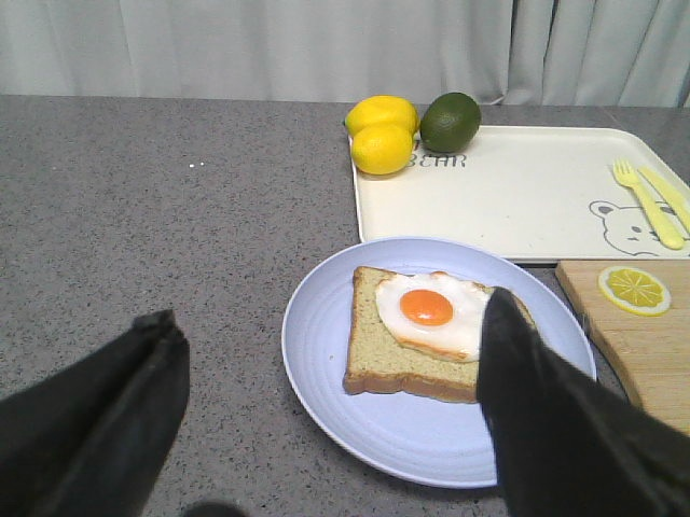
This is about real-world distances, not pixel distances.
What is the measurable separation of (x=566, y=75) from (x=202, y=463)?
702mm

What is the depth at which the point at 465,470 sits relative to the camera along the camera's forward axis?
0.33 meters

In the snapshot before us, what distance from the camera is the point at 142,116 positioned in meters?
0.70

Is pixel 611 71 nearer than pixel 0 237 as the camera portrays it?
No

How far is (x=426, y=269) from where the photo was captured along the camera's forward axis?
0.47 m

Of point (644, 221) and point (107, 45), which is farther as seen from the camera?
point (107, 45)

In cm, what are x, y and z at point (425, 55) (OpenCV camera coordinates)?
(11.0, -24.9, 73.7)

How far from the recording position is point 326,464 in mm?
340

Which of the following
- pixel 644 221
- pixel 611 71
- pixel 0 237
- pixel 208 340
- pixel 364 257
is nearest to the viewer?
pixel 208 340

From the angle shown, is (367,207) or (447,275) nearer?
(447,275)

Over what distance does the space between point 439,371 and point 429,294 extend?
64 millimetres

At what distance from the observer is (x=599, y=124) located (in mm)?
748

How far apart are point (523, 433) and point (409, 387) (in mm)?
291

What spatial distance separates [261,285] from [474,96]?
0.48m

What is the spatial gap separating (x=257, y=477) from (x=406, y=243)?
0.753ft

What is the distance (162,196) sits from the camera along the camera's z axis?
22.13 inches

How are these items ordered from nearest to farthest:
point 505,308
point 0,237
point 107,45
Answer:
point 505,308
point 0,237
point 107,45

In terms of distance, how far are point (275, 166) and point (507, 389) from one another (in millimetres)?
544

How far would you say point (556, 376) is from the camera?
85mm

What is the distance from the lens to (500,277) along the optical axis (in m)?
0.45

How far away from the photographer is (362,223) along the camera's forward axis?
533mm

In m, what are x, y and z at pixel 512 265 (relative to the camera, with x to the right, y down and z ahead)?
(0.142, 0.026, 0.450)

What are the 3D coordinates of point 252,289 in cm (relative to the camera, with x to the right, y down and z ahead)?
(-8.1, 4.8, 46.1)
